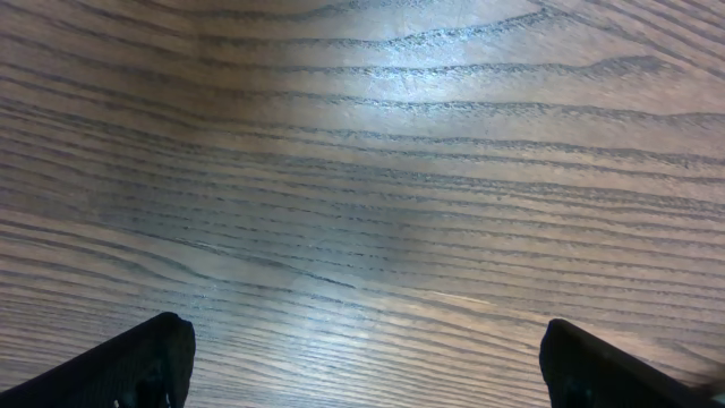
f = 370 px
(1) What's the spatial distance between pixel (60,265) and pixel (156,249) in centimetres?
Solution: 3.7 centimetres
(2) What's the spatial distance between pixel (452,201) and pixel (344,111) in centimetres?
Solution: 5.7 centimetres
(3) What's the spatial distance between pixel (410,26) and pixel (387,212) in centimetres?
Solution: 6.9 centimetres
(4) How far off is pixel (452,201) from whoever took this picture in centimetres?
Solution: 15.2 centimetres
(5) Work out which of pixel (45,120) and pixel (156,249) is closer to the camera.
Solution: pixel (45,120)
